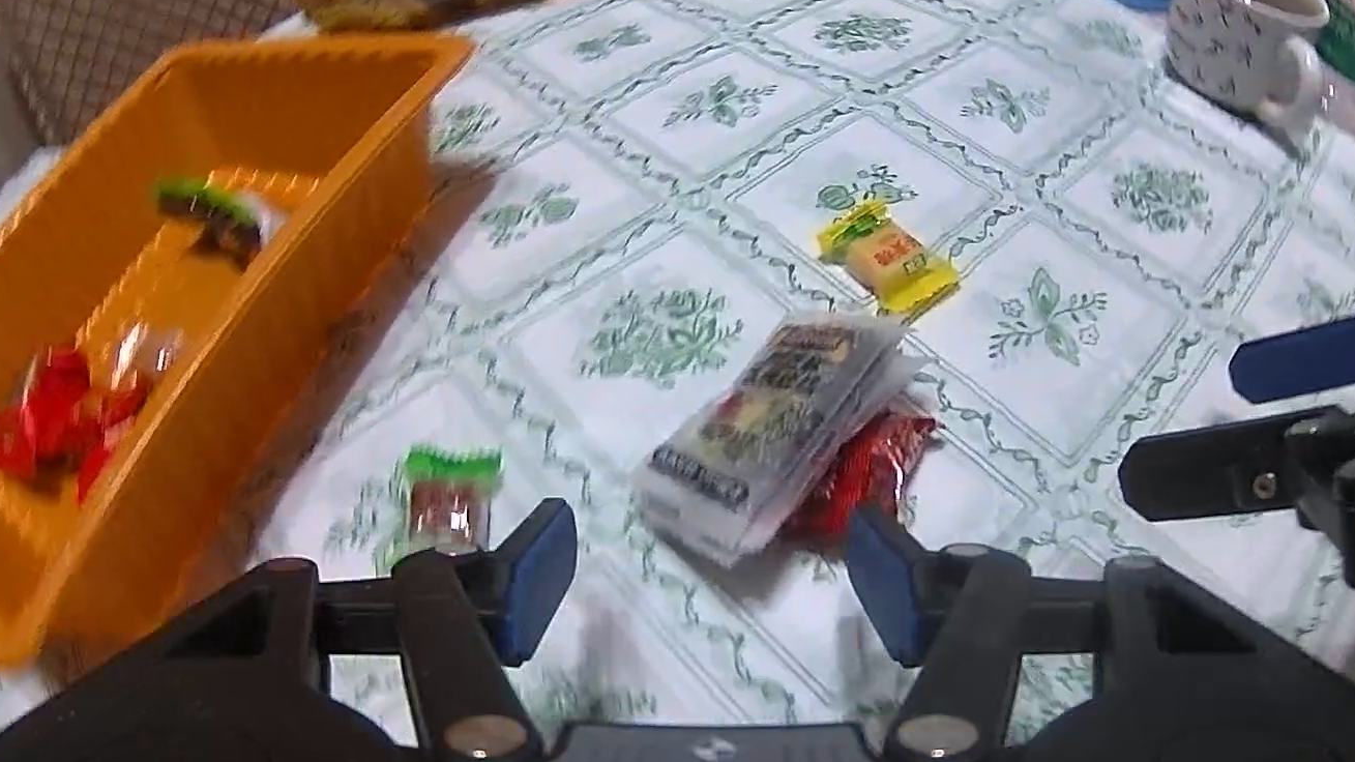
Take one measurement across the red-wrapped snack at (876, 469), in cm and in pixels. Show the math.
Actual size: about 4.4 cm
Edges: (825, 540), (917, 415)
Size in pixels = sqrt((917 - 825)^2 + (540 - 415)^2) = 155 px
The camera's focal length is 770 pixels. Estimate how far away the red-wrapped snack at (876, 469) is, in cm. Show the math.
Distance = focal length * actual size / size in pixels = 770 * 4.4 / 155 = 21.9 cm
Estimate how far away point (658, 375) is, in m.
0.247
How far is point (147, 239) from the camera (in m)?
0.317
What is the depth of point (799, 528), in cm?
20.6
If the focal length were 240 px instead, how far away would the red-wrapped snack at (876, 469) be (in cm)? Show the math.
Distance = focal length * actual size / size in pixels = 240 * 4.4 / 155 = 6.8 cm
